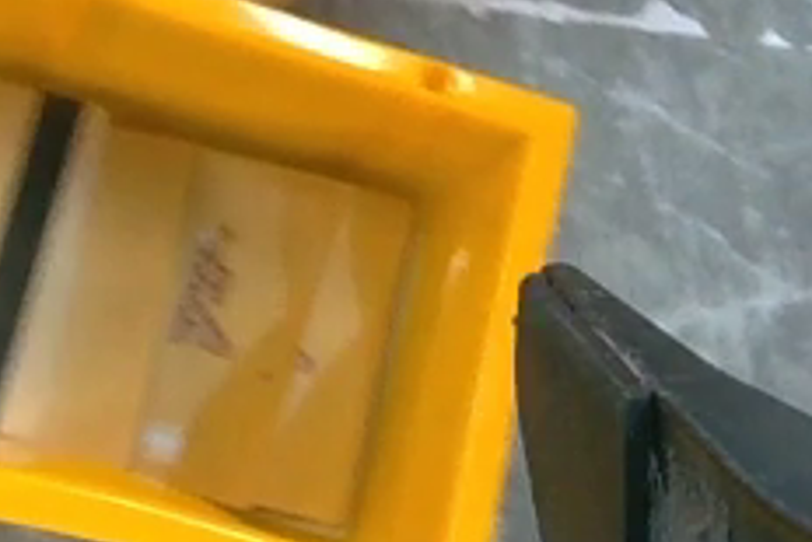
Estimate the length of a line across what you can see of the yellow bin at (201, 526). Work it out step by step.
Physical size ≈ 11.7 cm
Edges: (60, 535), (242, 2)
Size in the image = √((242 - 60)² + (535 - 2)²) = 563 px
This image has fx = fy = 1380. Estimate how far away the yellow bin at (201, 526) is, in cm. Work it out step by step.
Depth = focal length × physical size / size in the image = 1380 × 11.7 / 563 = 28.7 cm
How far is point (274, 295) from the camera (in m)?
0.355
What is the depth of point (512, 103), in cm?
31.3
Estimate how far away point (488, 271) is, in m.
0.311
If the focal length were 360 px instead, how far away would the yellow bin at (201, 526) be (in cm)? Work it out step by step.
Depth = focal length × physical size / size in the image = 360 × 11.7 / 563 = 7.5 cm
